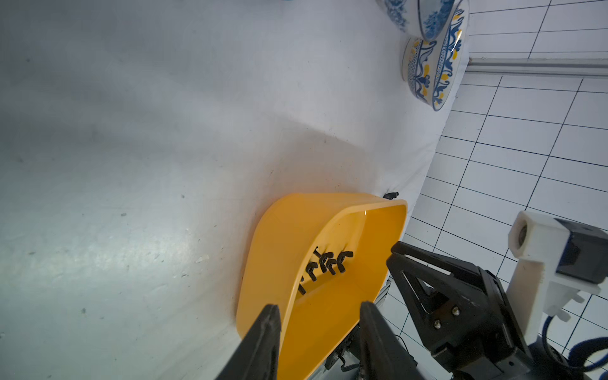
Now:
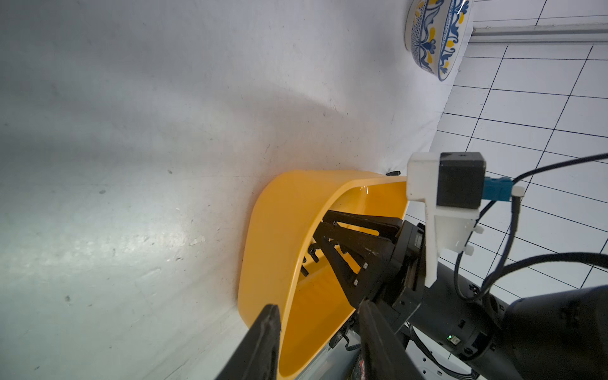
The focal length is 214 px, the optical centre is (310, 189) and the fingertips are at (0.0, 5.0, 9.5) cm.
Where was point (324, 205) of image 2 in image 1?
[323, 227]
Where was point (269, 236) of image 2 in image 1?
[268, 257]
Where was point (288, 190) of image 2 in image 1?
[288, 214]
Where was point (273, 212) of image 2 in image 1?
[273, 233]
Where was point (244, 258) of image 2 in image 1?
[244, 276]
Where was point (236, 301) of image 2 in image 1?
[235, 318]
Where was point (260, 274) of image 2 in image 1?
[258, 292]
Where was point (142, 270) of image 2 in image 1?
[150, 286]
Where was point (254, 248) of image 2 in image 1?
[254, 267]
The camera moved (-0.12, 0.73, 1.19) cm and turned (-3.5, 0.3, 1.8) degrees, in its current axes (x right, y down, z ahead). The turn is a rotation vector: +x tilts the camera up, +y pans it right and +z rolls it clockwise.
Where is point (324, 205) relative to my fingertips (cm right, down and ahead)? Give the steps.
In image 1: (323, 227)
Lens distortion: small, but non-square pixels can throw off triangulation
Depth by eye ~ 12.7 cm
Right of the camera = (x - centre x) * depth / focal length = (324 - 310) * 12.7 / 214 = 0.8 cm
Down from the camera = (y - centre y) * depth / focal length = (205 - 189) * 12.7 / 214 = 0.9 cm
Offset = (right, down, depth) - fingertips = (0.8, 0.9, 12.7) - (0.0, 5.0, 9.5) = (0.8, -4.1, 3.2) cm
Would the fingertips close on that exact spot? no
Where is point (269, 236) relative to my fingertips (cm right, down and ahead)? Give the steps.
In image 1: (268, 257)
Lens distortion: small
With the camera's turn undone = (268, 257) rotated by (3.5, -0.3, -1.8) degrees = (269, 244)
Parallax in y = 244 - 236 = 8 px, too small to triangulate
Depth by eye ~ 14.5 cm
Right of the camera ~ -2.8 cm
Down from the camera ~ 3.0 cm
Offset = (right, down, depth) - fingertips = (-2.8, 3.0, 14.5) - (0.0, 5.0, 9.5) = (-2.8, -2.0, 5.0) cm
Would the fingertips close on that exact spot? no
